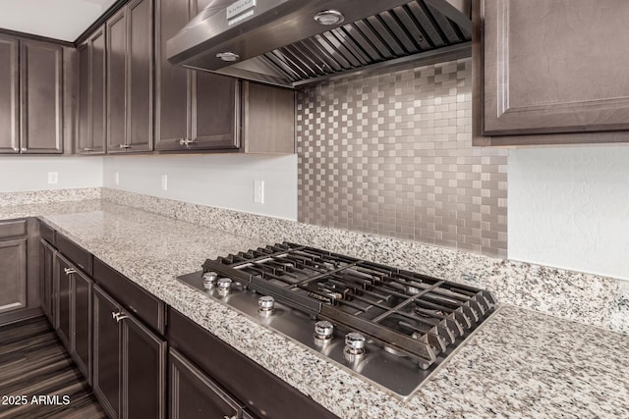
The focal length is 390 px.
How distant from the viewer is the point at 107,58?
8.93 feet

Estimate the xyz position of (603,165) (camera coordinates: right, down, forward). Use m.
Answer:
(0.70, -0.11, 0.95)

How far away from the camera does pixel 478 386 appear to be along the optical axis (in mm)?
709

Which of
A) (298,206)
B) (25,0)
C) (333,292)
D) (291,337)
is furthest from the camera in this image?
(25,0)

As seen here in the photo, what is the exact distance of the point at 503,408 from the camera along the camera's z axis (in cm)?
65

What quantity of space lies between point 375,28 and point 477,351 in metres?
0.87

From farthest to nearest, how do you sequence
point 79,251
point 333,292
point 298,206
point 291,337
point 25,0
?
point 25,0 → point 79,251 → point 298,206 → point 333,292 → point 291,337

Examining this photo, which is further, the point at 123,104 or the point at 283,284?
the point at 123,104

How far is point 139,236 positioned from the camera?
1997 mm

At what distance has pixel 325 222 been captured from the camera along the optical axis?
1.61 metres

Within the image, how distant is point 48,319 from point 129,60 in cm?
205

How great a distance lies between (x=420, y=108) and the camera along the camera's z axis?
1273 mm

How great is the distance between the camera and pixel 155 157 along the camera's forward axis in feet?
9.43

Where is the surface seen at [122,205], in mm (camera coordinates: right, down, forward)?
(-1630, -33, 3330)

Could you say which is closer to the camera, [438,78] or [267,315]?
[267,315]

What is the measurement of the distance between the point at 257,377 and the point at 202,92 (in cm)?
127

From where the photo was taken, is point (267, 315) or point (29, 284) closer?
point (267, 315)

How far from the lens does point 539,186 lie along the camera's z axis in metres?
1.06

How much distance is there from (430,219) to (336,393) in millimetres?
725

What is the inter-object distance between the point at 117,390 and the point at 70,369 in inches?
39.2

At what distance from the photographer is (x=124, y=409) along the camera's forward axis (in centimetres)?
158

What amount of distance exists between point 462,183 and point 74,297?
2.17 metres

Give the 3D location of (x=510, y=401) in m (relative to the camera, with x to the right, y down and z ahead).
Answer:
(0.33, 0.33, 0.67)
